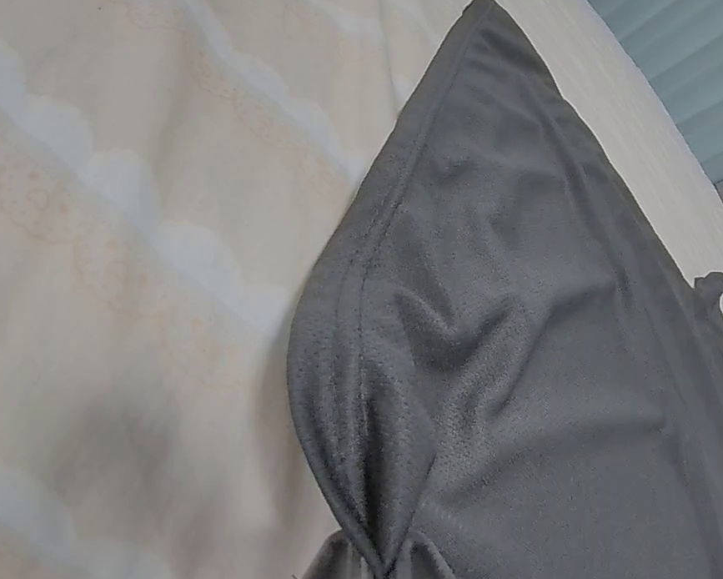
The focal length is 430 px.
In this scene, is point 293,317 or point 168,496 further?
point 293,317

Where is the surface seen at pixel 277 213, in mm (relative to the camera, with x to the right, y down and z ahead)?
(-26, -24, 135)

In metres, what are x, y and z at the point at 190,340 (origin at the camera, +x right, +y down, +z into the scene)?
(-0.043, 0.013, 0.104)

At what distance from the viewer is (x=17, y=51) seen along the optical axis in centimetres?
9.8

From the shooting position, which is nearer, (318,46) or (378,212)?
(378,212)

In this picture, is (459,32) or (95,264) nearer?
(95,264)

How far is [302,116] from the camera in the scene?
15.8 centimetres

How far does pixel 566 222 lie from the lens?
0.807 ft

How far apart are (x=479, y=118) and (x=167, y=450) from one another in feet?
0.71

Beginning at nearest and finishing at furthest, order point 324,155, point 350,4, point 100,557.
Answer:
1. point 100,557
2. point 324,155
3. point 350,4

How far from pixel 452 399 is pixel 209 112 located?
0.409 ft

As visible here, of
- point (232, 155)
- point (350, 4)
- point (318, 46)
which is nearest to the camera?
point (232, 155)

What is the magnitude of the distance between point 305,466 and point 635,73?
1203 mm

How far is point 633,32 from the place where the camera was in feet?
4.03

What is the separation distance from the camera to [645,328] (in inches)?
10.94

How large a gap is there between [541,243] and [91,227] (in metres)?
0.20

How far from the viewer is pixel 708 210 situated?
2.676ft

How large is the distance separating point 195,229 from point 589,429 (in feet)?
0.63

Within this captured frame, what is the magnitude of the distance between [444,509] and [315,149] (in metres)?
0.13

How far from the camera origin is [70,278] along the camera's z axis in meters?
0.09

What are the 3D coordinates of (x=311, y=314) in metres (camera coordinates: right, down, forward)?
(-0.014, 0.007, 0.119)

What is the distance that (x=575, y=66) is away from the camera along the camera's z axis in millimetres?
470

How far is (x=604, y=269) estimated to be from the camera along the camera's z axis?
25.8 centimetres
